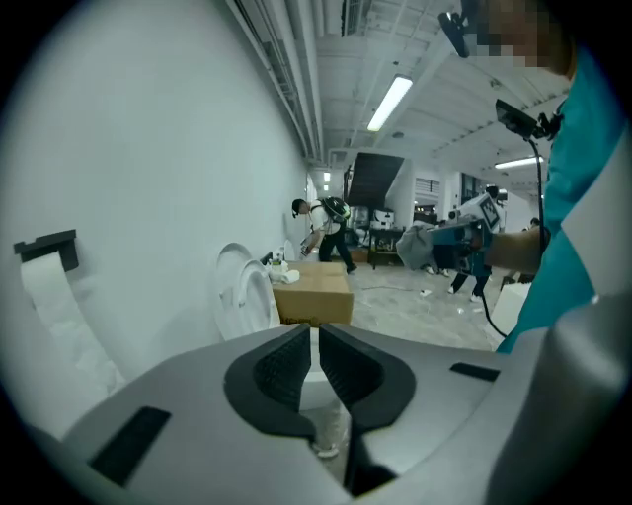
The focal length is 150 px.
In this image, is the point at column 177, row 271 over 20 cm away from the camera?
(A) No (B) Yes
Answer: (B) Yes
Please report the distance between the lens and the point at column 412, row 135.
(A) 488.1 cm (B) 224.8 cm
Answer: (B) 224.8 cm
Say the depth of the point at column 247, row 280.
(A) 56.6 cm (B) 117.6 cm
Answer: (A) 56.6 cm
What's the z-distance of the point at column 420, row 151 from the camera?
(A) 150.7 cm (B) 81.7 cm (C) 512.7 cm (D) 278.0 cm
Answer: (D) 278.0 cm
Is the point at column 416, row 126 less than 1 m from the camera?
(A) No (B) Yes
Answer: (A) No
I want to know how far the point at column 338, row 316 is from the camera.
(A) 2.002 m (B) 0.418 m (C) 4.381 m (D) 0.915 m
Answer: (D) 0.915 m
